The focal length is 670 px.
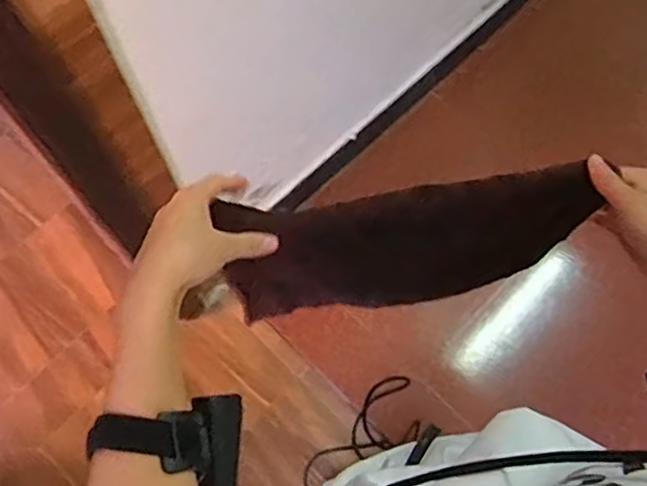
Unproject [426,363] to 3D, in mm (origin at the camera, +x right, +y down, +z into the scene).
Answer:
(218, 256, 1426)

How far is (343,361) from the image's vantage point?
4.620 feet

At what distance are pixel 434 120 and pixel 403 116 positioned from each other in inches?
3.20

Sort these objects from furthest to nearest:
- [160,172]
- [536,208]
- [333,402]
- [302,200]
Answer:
1. [302,200]
2. [333,402]
3. [160,172]
4. [536,208]

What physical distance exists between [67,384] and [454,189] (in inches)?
42.75

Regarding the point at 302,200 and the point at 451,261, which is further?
the point at 302,200

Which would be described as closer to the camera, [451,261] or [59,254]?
[451,261]

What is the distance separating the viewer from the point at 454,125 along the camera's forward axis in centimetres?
161.0

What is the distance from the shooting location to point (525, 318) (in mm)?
1413

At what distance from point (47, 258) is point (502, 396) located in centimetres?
103.6

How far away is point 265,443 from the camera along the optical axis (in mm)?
1354

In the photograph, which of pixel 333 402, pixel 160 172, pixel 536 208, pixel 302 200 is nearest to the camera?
pixel 536 208

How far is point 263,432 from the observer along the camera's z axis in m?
1.360

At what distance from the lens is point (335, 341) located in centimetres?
141.6

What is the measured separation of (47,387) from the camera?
4.624 feet

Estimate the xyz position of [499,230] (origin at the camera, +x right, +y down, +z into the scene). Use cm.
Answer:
(15.1, -1.1, 57.8)

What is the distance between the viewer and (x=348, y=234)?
55.7 cm

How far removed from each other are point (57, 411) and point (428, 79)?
1088mm

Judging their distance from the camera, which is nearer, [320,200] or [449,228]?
[449,228]

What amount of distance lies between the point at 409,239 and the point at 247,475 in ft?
2.945

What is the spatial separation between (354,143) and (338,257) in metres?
0.983

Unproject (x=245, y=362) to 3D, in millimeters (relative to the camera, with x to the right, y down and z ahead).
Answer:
(-164, 251, 1408)

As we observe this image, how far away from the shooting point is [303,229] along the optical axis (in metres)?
0.544
